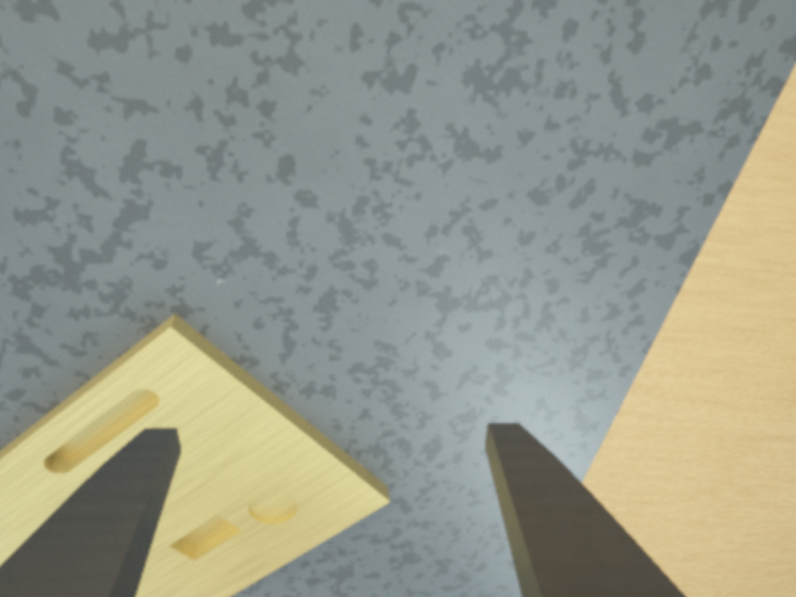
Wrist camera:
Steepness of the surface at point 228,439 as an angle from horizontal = 0°
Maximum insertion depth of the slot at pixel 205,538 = 7 mm
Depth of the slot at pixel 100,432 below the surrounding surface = 7 mm
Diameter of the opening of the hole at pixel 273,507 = 23 mm
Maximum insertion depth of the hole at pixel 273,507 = 3 mm
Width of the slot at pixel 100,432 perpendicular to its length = 12 mm
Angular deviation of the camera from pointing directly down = 34°
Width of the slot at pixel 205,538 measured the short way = 16 mm
